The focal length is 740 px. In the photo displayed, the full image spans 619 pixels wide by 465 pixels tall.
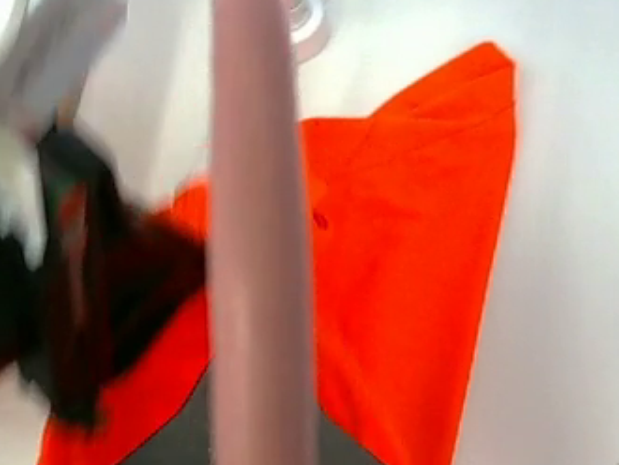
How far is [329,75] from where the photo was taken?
58.2 cm

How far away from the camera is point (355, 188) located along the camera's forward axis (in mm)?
527

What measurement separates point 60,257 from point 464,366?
1.149 ft

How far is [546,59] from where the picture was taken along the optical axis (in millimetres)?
565

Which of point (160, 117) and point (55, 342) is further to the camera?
point (160, 117)

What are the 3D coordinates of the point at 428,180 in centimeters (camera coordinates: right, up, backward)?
(8.3, 3.6, -52.7)

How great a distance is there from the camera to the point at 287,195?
6.7 cm

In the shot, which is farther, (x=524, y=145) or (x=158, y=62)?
(x=158, y=62)

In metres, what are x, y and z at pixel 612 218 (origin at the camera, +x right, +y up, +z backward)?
(0.206, 0.009, -0.517)

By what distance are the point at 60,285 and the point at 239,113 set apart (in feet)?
0.477

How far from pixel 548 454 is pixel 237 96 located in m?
0.455

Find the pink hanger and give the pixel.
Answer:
(263, 194)

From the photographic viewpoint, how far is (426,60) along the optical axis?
0.577 meters

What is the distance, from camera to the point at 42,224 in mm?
174

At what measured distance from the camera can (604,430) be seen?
0.469 m

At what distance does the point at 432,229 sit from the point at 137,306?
11.57 inches

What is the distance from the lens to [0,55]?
0.477 ft

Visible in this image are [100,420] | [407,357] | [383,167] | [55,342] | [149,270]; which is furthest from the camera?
[383,167]
